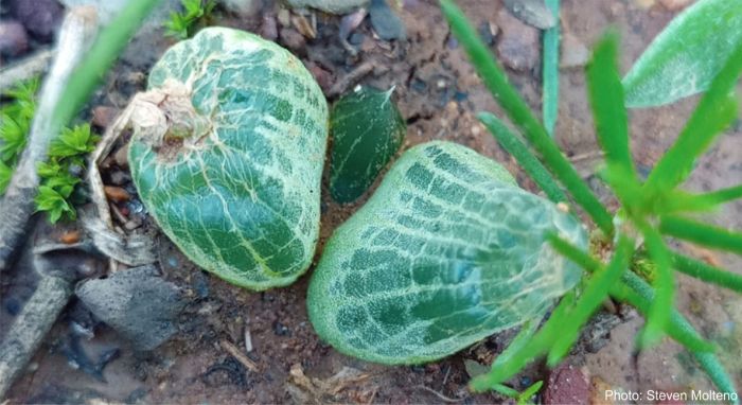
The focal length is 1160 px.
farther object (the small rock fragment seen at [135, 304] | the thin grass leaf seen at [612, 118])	The small rock fragment
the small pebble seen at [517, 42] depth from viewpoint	10.3cm
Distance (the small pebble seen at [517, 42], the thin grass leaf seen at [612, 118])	3.7cm
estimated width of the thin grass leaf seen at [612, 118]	0.2cm
